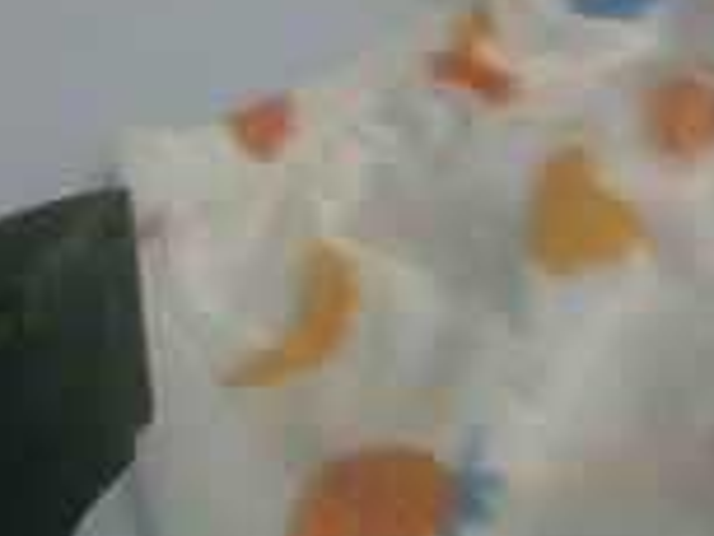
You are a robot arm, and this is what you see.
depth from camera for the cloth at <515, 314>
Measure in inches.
From the viewpoint of this photo, the cloth at <515, 314> is 9 inches away.

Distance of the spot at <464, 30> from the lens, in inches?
Seen from the camera, the spot at <464, 30> lies at a depth of 10 inches.

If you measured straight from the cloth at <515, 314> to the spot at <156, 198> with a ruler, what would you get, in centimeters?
Straight-line distance, the cloth at <515, 314> to the spot at <156, 198>: 9 centimeters.

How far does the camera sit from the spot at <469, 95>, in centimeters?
The spot at <469, 95> is at a depth of 24 centimeters.

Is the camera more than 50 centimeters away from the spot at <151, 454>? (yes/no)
No

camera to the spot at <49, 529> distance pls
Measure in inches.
Along the camera's viewing axis, the spot at <49, 529> is 3 inches out.

